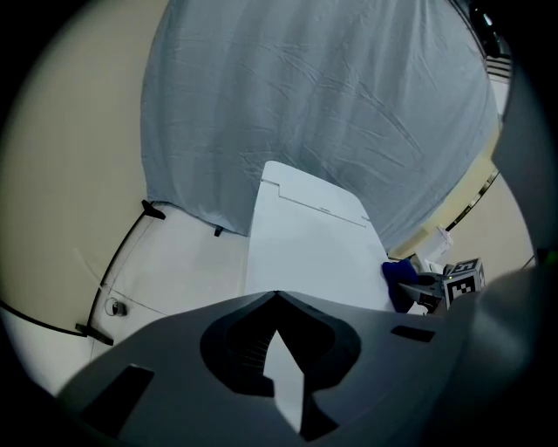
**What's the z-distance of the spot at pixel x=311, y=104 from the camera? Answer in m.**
About 0.373 meters

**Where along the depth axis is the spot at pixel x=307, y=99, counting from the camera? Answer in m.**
About 0.364 meters

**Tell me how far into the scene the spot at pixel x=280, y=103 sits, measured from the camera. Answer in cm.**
About 37.8 centimeters

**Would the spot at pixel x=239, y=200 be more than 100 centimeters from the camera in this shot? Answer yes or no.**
No

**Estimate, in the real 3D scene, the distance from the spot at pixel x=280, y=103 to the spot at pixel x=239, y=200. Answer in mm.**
About 436 millimeters

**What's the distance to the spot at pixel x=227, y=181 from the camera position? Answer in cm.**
About 55.1 centimeters

